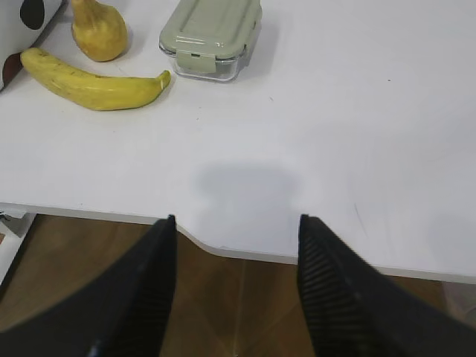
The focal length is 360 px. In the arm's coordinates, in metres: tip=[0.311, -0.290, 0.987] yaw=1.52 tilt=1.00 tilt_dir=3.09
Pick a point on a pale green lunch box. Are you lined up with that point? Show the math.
Pale green lunch box: pixel (209, 36)
Where the gripper would land if lowered straight down: (231, 335)
Offset right in the image ≈ -0.023 m
Offset up in the image ≈ 0.302 m
Image right, in the arm's axes = (cos(yaw), sin(yaw)) = (cos(1.52), sin(1.52)) = (0.051, 0.999)
Image up, in the arm's axes = (-sin(yaw), cos(yaw)) = (-0.999, 0.051)
Move = offset right * image right + offset up * image up = -0.023 * (0.051, 0.999) + 0.302 * (-0.999, 0.051) = (-0.303, -0.008) m
Goal = tip + move = (0.311, -0.290) + (-0.303, -0.008) = (0.008, -0.298) m
Distance to move = sqrt((-0.303)^2 + (-0.008)^2) = 0.303 m
Lined up (within 0.02 m)? 0.303 >= 0.02, so no
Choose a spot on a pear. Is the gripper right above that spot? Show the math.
Pear: pixel (100, 30)
Where the gripper would land if lowered straight down: (231, 335)
Offset right in the image ≈ -0.157 m
Offset up in the image ≈ 0.336 m
Image right, in the arm's axes = (cos(yaw), sin(yaw)) = (cos(1.52), sin(1.52)) = (0.051, 0.999)
Image up, in the arm's axes = (-sin(yaw), cos(yaw)) = (-0.999, 0.051)
Move = offset right * image right + offset up * image up = -0.157 * (0.051, 0.999) + 0.336 * (-0.999, 0.051) = (-0.344, -0.140) m
Goal = tip + move = (0.311, -0.290) + (-0.344, -0.140) = (-0.033, -0.430) m
Distance to move = sqrt((-0.344)^2 + (-0.140)^2) = 0.371 m
Lined up (within 0.02 m)? 0.371 >= 0.02, so no
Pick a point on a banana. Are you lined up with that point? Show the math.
Banana: pixel (97, 92)
Where the gripper would land if lowered straight down: (231, 335)
Offset right in the image ≈ -0.149 m
Offset up in the image ≈ 0.248 m
Image right, in the arm's axes = (cos(yaw), sin(yaw)) = (cos(1.52), sin(1.52)) = (0.051, 0.999)
Image up, in the arm's axes = (-sin(yaw), cos(yaw)) = (-0.999, 0.051)
Move = offset right * image right + offset up * image up = -0.149 * (0.051, 0.999) + 0.248 * (-0.999, 0.051) = (-0.255, -0.136) m
Goal = tip + move = (0.311, -0.290) + (-0.255, -0.136) = (0.056, -0.426) m
Distance to move = sqrt((-0.255)^2 + (-0.136)^2) = 0.289 m
Lined up (within 0.02 m)? 0.289 >= 0.02, so no
